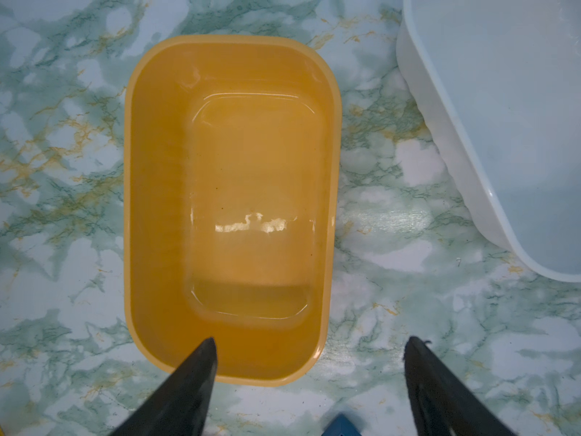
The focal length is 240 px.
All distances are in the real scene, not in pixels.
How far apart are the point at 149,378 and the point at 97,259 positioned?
13.7cm

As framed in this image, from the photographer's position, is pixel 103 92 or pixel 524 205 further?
pixel 103 92

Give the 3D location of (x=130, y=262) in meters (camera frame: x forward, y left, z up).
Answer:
(0.208, 0.128, -0.034)

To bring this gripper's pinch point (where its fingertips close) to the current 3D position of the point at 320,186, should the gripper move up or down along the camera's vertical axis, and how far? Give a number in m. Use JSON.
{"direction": "up", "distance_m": 0.077}

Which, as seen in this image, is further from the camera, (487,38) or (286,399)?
(286,399)

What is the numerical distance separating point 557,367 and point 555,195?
6.25 inches

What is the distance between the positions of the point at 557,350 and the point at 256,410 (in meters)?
0.309

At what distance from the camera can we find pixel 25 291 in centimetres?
30.1

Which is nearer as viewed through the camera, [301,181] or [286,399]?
[301,181]

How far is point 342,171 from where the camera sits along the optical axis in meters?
0.234

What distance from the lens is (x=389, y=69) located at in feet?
0.724

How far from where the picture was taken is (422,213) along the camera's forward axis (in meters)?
0.226

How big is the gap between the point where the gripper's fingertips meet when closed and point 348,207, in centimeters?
16.0

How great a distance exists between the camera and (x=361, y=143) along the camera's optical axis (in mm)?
229

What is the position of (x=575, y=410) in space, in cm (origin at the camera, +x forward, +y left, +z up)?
(22.2, -28.1, -17.9)

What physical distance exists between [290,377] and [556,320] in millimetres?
257

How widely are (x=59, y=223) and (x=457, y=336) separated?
43.3 cm

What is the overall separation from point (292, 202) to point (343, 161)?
6.2 cm

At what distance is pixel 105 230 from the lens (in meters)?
0.279

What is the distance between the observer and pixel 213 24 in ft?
0.794

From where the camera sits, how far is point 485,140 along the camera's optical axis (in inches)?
8.33

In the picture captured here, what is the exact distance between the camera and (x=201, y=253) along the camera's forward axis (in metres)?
0.264

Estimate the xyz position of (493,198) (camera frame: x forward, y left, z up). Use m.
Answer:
(0.159, -0.142, 0.013)

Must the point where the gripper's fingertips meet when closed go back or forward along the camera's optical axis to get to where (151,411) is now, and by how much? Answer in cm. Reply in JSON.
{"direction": "back", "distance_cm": 3.0}

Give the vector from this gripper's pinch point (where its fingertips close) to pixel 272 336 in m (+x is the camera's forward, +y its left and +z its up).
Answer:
(0.149, 0.022, -0.061)
